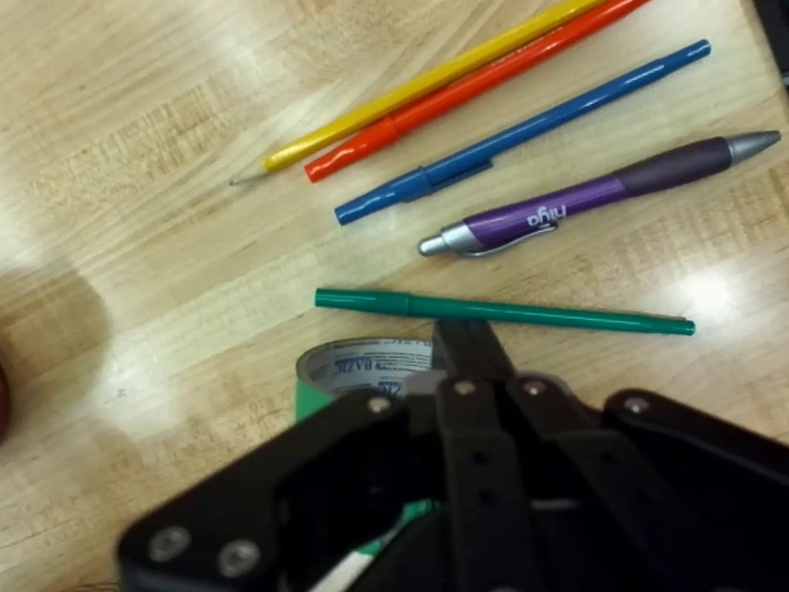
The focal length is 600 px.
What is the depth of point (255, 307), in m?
0.27
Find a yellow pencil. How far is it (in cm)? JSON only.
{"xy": [431, 81], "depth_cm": 23.3}
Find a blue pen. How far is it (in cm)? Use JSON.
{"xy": [530, 130], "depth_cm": 23.2}
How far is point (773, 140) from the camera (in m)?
0.22
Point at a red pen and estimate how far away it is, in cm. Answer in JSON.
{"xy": [472, 90], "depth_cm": 23.1}
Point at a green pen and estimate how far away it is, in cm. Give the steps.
Position in the image: (505, 313)
Opposite edges: (314, 296), (694, 330)
Apparent span = √((694 - 314)² + (330 - 296)²) = 382 px
Actual span ≈ 15.5 cm
Distance = focal length · actual span / apparent span = 600 · 15.5 / 382 = 24.3 cm
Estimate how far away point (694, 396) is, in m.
0.26
